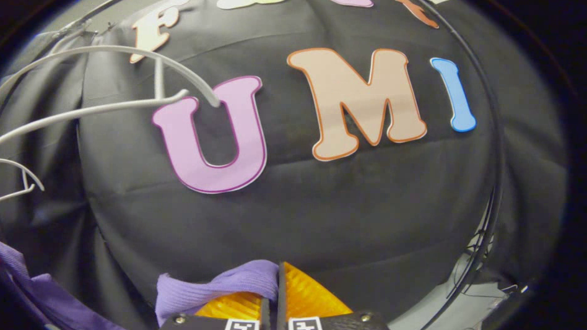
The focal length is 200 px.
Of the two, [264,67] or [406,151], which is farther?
[406,151]

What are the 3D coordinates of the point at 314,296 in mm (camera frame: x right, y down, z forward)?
(14, 81, 86)

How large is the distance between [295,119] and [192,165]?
0.272 metres

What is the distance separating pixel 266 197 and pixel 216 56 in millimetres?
424

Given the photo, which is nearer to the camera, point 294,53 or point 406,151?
point 294,53

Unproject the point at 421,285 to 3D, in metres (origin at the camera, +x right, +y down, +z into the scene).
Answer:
(0.530, 0.504, 0.513)

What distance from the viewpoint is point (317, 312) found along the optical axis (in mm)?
70

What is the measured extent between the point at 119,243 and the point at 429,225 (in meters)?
0.968

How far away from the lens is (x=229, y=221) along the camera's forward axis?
0.445 metres

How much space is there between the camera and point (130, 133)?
0.406 meters

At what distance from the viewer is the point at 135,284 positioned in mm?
386

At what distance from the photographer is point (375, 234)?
0.470m

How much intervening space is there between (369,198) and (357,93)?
0.284 metres

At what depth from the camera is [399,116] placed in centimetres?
43.6

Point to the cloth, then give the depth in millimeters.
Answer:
(221,290), 85 millimeters

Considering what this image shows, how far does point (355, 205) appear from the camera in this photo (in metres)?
0.461

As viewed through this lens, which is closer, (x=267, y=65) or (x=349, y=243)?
(x=267, y=65)

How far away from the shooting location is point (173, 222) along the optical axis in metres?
0.429
